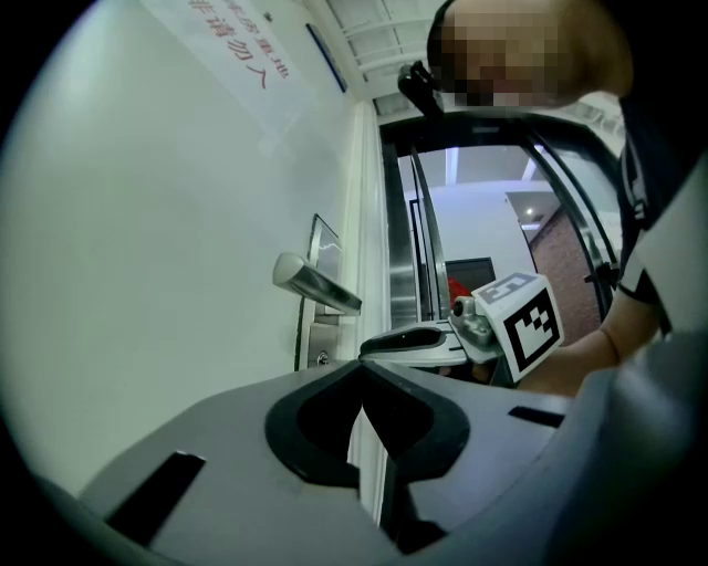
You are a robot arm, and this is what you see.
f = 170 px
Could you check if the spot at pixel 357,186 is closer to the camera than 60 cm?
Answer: Yes
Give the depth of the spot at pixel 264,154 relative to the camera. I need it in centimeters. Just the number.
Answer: 14.4
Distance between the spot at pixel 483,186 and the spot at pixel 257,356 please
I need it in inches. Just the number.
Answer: 183.3
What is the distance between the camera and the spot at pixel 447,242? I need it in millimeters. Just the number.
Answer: 2926
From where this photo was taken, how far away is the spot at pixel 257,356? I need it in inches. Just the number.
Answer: 5.2
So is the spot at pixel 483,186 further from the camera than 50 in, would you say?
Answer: Yes
